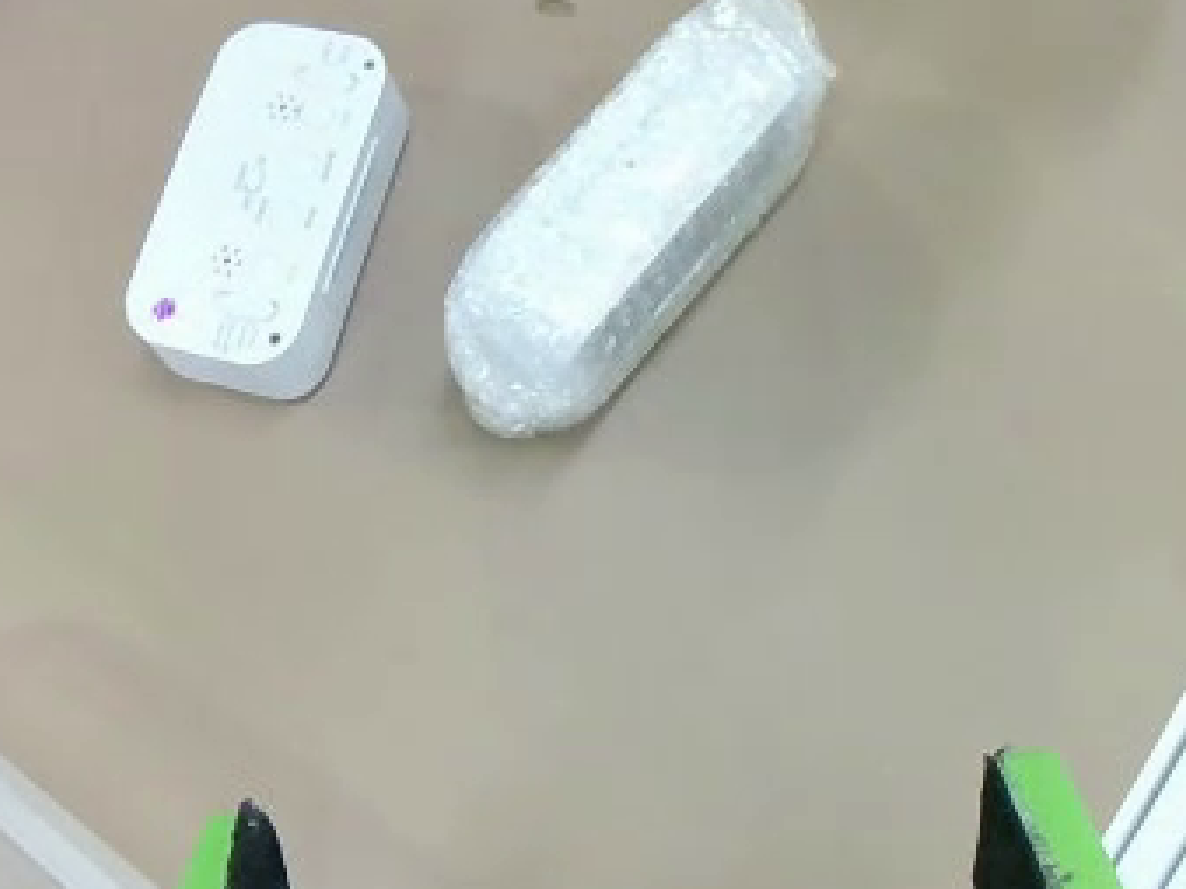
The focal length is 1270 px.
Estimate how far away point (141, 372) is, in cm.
48.4
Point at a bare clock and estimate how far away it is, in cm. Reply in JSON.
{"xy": [264, 208], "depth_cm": 44.5}
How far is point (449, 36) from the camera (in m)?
0.510
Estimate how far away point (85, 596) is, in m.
0.464
